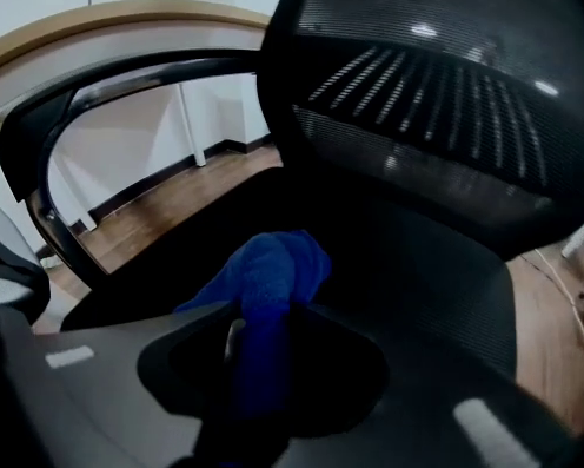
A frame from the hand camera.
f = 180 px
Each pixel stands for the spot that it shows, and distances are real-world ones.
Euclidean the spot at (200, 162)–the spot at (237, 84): 26.6 inches.
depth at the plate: Plate not visible.
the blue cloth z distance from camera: 4.2 inches.
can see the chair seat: Yes.
